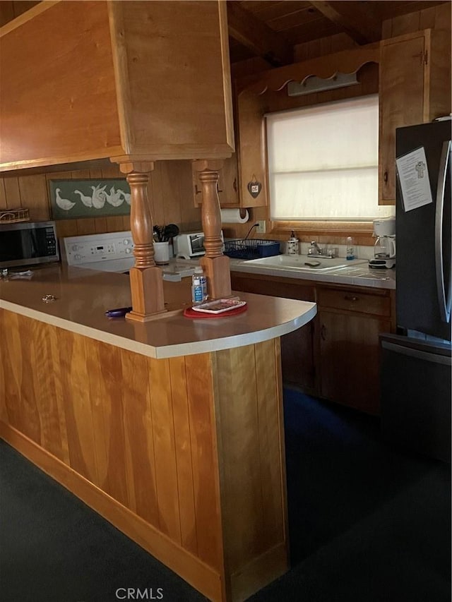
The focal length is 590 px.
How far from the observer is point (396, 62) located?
334 centimetres

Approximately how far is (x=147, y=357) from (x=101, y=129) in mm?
833

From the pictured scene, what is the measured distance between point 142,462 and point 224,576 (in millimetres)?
539

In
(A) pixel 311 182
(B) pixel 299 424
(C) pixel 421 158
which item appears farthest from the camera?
(A) pixel 311 182

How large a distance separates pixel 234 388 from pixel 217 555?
0.60m

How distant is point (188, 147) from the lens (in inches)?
83.3

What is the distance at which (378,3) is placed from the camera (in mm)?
3568

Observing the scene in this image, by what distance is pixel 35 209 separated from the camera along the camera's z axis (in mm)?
4203

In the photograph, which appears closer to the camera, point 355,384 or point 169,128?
point 169,128

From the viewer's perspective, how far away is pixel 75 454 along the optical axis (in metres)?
2.79

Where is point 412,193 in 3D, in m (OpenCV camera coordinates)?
(0.92, -0.53, 2.91)

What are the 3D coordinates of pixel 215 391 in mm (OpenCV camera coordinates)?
(-34, 300, 1969)

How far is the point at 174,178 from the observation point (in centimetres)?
491

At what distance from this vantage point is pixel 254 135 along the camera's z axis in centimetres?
454

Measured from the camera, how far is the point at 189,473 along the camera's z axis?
6.98 ft

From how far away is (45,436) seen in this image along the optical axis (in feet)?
9.91

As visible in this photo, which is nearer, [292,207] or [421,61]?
[421,61]

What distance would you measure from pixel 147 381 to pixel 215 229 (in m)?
0.64

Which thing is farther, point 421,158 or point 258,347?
point 421,158

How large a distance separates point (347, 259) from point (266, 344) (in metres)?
2.12

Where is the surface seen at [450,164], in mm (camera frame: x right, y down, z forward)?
(1024, -624, 2697)

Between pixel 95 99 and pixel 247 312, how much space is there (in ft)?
3.02

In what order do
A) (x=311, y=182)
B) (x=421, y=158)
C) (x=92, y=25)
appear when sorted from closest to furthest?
(x=92, y=25), (x=421, y=158), (x=311, y=182)
